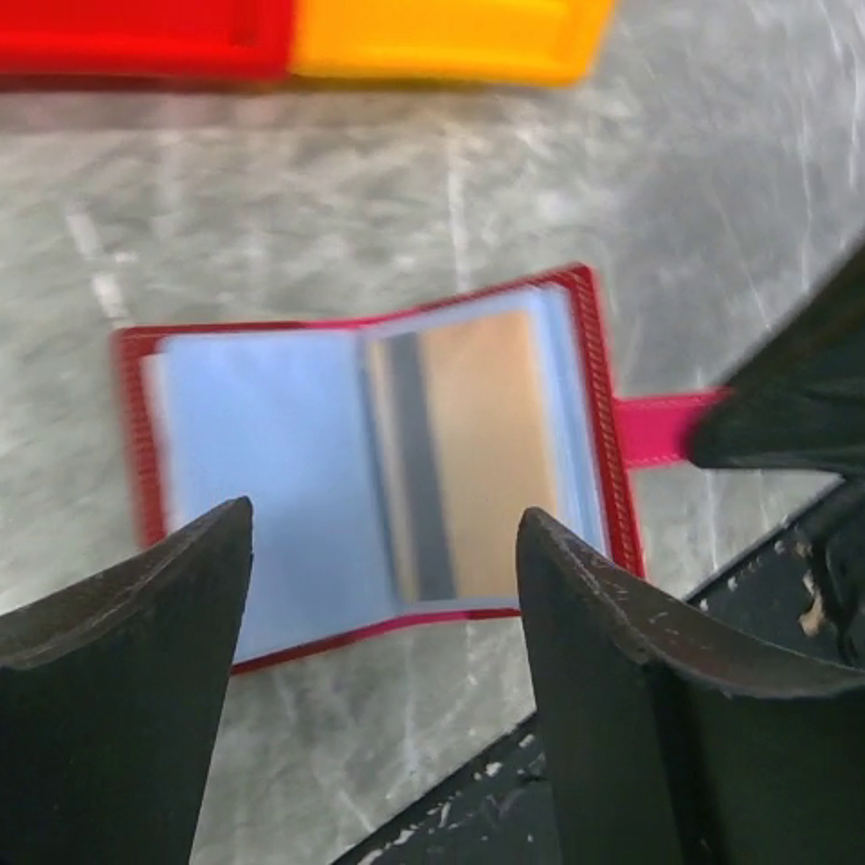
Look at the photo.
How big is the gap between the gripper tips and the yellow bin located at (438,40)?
about 164 mm
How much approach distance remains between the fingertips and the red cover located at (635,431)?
about 49 mm
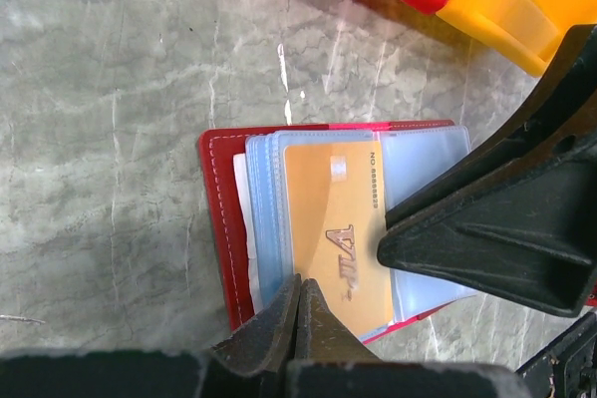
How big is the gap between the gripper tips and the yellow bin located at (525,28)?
about 186 mm
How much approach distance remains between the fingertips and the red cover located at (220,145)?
about 33 mm
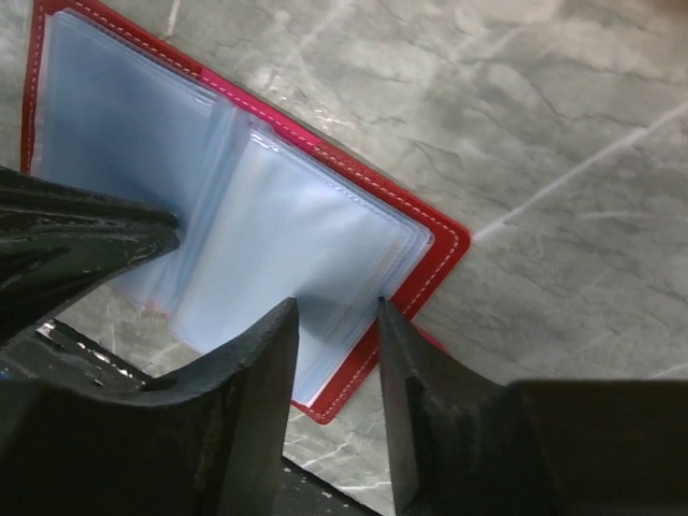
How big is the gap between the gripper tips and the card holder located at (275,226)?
about 36 mm
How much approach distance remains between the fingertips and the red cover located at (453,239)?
about 11 mm
